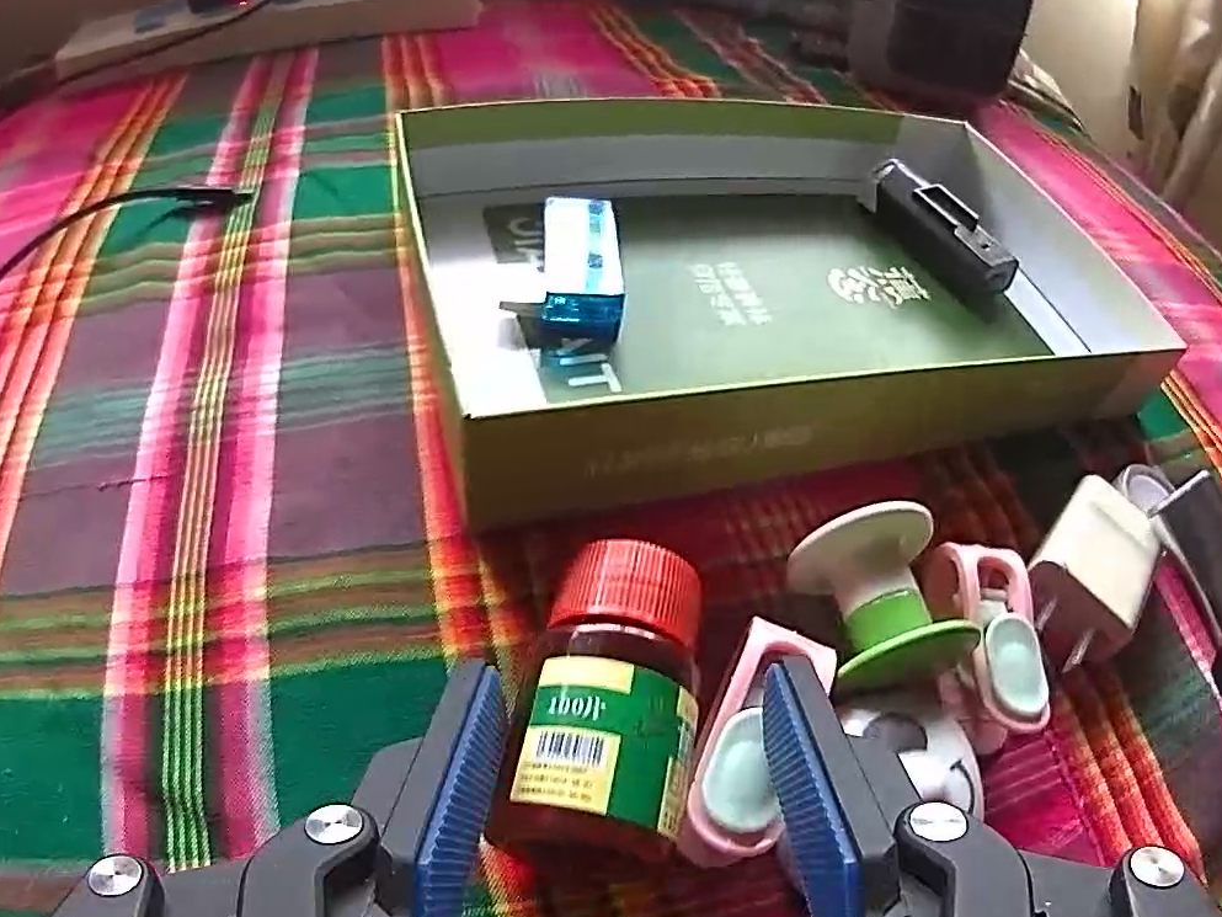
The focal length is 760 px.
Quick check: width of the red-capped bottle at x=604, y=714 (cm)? ~3.0 cm.
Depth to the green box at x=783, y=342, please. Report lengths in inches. ~8.7 in.
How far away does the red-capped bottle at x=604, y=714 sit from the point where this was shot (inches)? ~4.4 in.
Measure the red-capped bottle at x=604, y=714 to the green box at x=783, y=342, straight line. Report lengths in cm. ~14.2 cm.
